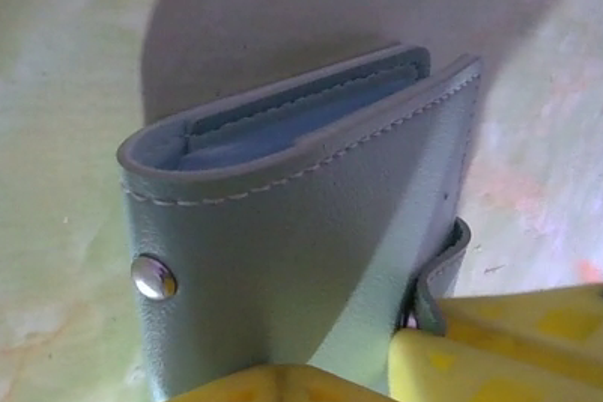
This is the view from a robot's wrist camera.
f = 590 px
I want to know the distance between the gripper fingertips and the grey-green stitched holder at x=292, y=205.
2.9 cm.

